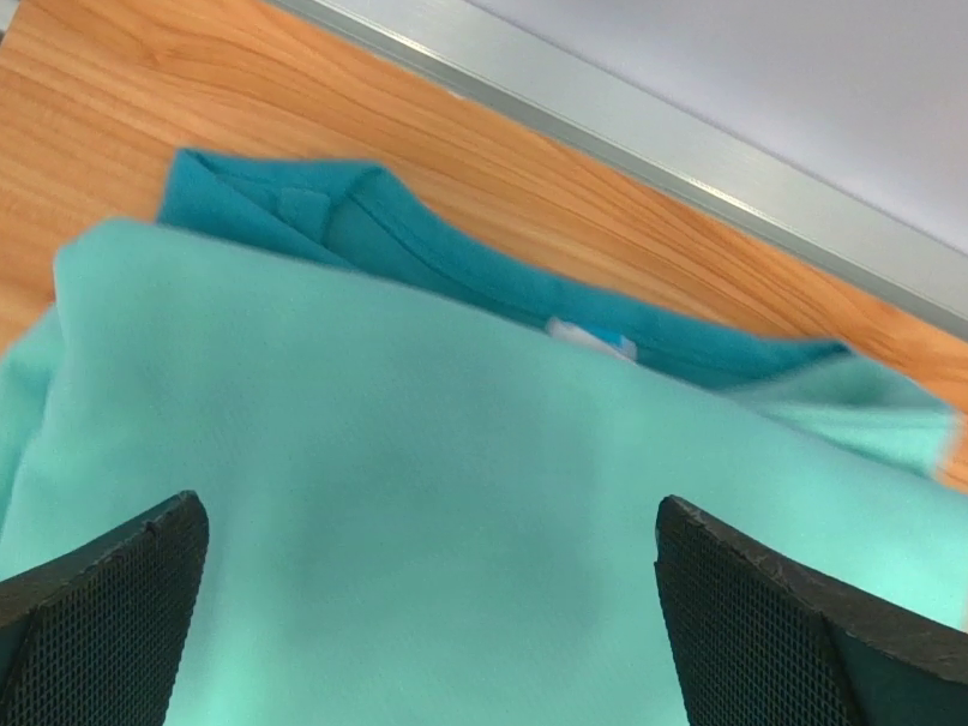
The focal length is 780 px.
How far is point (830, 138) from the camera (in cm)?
22.6
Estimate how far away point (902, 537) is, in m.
0.196
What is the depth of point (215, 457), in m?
0.181
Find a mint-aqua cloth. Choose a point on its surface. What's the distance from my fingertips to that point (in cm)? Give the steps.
Where the fingertips would meet: at (428, 515), depth ≈ 14.9 cm
Mint-aqua cloth: at (329, 211), depth ≈ 21.0 cm
Ahead = object depth - fingertip depth = 21.0 - 14.9 = 6.1 cm
Right of the fingertips ≈ -2.7 cm
Down from the fingertips ≈ -7.4 cm
Straight-line distance = √(ahead² + right² + down²) = √(6.1² + (-2.7)² + (-7.4)²) = 10.0 cm
